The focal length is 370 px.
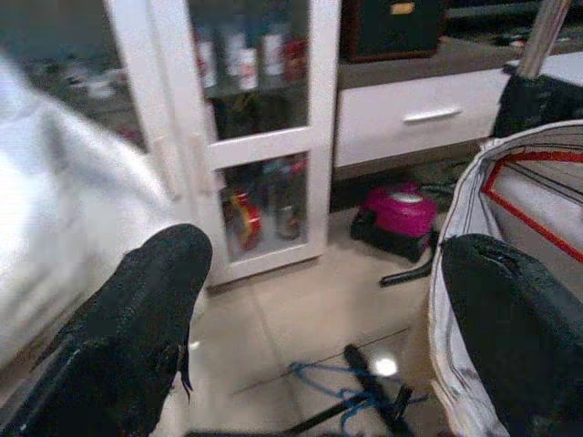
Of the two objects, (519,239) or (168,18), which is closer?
(519,239)

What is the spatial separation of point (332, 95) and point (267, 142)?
181mm

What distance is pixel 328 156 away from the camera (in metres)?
0.91

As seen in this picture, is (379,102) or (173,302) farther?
(379,102)

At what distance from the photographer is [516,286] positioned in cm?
7.2

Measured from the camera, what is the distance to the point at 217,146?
789 millimetres

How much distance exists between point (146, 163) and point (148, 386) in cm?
27.4

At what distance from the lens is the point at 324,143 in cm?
88.8

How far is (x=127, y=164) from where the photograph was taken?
0.916ft

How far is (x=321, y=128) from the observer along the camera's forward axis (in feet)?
2.83

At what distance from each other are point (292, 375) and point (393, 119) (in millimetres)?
671

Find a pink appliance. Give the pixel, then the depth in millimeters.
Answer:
(402,209), 1085 millimeters

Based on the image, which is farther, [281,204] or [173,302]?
[281,204]

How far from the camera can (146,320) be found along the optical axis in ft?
0.22

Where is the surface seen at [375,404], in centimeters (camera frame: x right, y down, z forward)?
(17.6, 40.1, 80.7)

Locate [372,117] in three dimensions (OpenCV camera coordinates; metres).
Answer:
(0.189, -0.254, 0.905)

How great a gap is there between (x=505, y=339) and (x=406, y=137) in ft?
3.18

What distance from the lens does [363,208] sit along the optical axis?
1.16 meters
